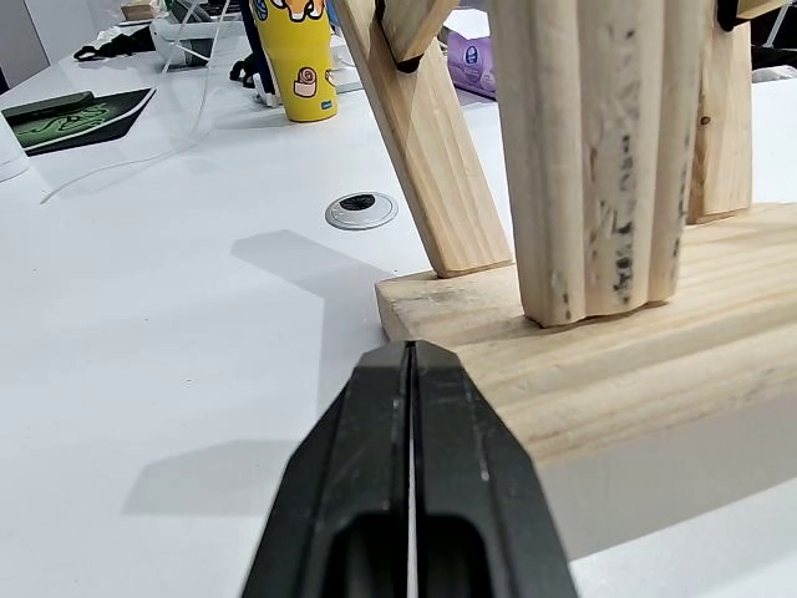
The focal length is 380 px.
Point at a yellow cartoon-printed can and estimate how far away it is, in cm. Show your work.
Position in the image: (298, 69)
Opposite edges: (270, 64), (330, 51)
Size in the image = sqrt((330 - 270)**2 + (64 - 51)**2) = 61 px
Real size ~ 7.2 cm
Depth = focal length * real size / size in the image = 380 * 7.2 / 61 = 44.9 cm
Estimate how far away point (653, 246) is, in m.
0.11
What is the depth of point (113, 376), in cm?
19.2
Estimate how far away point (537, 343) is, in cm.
11.5
